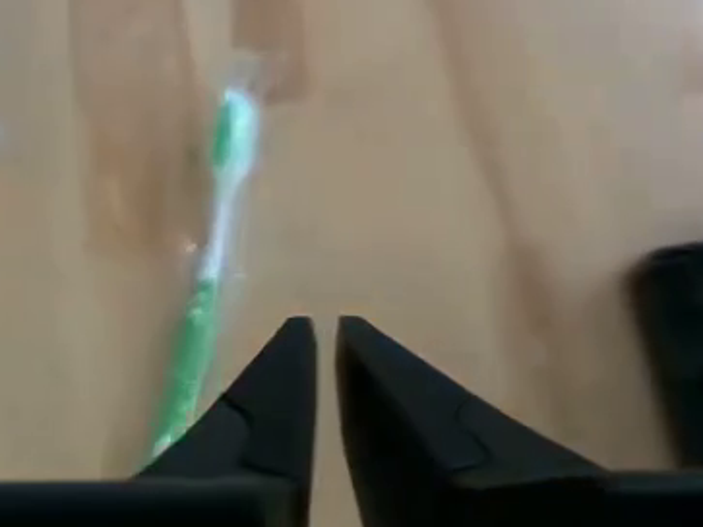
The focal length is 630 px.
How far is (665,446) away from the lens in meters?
0.216

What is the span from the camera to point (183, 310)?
20.2 centimetres

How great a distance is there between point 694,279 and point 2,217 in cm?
22.8

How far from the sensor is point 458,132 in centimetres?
23.2

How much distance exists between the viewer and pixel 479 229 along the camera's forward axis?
0.225 m

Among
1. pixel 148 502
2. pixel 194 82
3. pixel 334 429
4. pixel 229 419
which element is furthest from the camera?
pixel 194 82

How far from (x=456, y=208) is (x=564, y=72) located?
0.071m

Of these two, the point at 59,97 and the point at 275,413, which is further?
the point at 59,97

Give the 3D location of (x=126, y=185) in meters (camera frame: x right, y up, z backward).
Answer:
(-0.077, 0.027, -0.209)

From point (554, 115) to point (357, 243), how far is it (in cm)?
8.9

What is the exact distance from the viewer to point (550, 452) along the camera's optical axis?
66 mm

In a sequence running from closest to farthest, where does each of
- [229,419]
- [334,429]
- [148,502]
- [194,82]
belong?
[148,502] → [229,419] → [334,429] → [194,82]

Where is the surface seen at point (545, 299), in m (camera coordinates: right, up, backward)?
(0.064, -0.012, -0.222)

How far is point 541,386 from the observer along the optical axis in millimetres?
215

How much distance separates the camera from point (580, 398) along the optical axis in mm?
216

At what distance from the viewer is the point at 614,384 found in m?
0.219

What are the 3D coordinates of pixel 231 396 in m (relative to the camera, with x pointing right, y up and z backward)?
(-0.014, -0.016, -0.075)

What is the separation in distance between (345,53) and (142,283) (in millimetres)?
113

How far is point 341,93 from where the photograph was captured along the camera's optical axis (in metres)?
0.230

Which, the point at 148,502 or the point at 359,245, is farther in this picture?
the point at 359,245

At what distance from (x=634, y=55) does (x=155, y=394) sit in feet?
0.704

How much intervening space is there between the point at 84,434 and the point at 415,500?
0.497 feet

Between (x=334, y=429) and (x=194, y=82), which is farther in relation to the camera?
(x=194, y=82)
